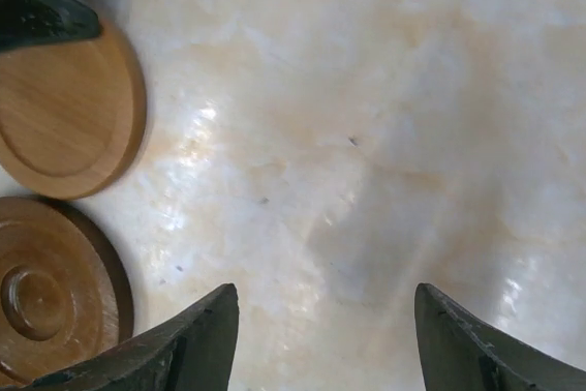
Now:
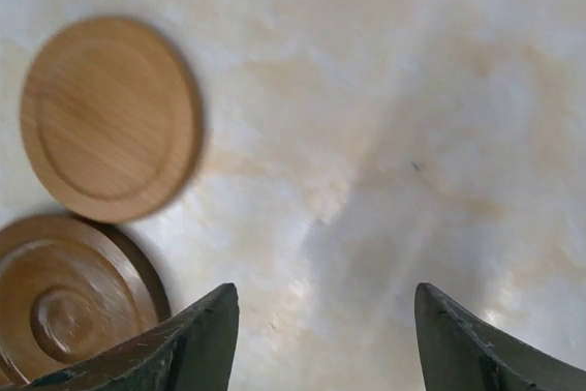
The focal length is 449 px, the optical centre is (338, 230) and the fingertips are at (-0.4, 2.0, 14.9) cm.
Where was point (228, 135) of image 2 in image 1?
[172, 119]
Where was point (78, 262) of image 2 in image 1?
[40, 241]
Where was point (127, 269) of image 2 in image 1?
[85, 246]
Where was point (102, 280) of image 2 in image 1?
[64, 257]
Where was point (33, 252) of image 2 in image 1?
out of view
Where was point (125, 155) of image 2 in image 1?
[74, 131]
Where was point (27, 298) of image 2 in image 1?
out of view
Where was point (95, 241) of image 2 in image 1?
[54, 221]
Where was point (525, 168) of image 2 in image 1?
[459, 137]
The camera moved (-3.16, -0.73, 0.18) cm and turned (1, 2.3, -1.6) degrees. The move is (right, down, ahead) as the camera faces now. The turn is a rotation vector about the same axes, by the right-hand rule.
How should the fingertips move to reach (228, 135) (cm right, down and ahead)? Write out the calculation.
In image 1: (172, 119)
Lens distortion: small
With the camera's turn undone = (172, 119) rotated by (-1, -2.3, 1.6) degrees = (155, 121)
Disparity in x = 155 - 228 = -73 px
Pixels from centre = 155 - 338 = -183 px
Depth = (focal length * move right - pixels from centre * move ahead) / disparity = (449 * (-3.16) - (-183) * 0.18) / (-73) = (-1418.84 - (-32.94)) / (-73) = -1385.9 / (-73) = 19.0 cm
Right of the camera = (x - centre x) * depth / focal length = (228 - 338) * 19.0 / 449 = -4.7 cm
Down from the camera = (y - centre y) * depth / focal length = (135 - 230) * 19.0 / 449 = -4.0 cm
From the fingertips = (right, down, depth) - fingertips = (-4.7, -4.0, 19.0) - (-0.4, 2.0, 14.9) = (-4.3, -6.0, 4.1) cm
Between the fingers? no
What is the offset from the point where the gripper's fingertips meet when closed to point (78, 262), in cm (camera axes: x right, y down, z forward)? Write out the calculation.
In image 1: (40, 241)
Lens distortion: small
With the camera's turn undone = (40, 241) rotated by (-1, -2.3, 1.6) degrees = (13, 240)
Disparity in x = 13 - 78 = -65 px
Pixels from centre = 13 - 338 = -325 px
Depth = (focal length * move right - pixels from centre * move ahead) / disparity = (449 * (-3.16) - (-325) * 0.18) / (-65) = (-1418.84 - (-58.5)) / (-65) = -1360.34 / (-65) = 20.9 cm
Right of the camera ≈ -12.3 cm
Down from the camera ≈ 1.5 cm
From the fingertips = (right, down, depth) - fingertips = (-12.3, 1.5, 20.9) - (-0.4, 2.0, 14.9) = (-11.9, -0.5, 6.0) cm
Between the fingers? no
